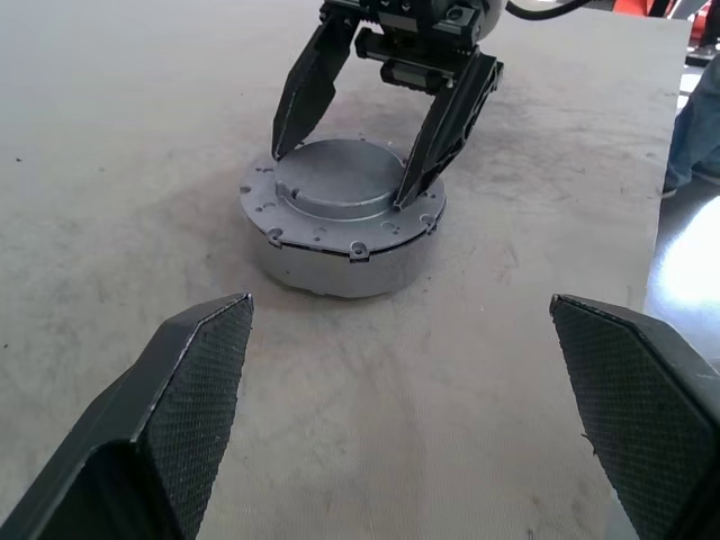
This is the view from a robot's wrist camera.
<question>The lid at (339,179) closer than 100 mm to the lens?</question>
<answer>No.</answer>
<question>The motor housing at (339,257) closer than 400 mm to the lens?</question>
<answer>Yes.</answer>
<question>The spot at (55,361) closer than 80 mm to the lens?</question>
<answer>No.</answer>
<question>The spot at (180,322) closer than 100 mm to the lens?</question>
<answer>Yes.</answer>
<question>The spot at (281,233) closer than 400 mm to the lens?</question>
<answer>Yes.</answer>
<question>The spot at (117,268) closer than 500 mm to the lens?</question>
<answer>Yes.</answer>
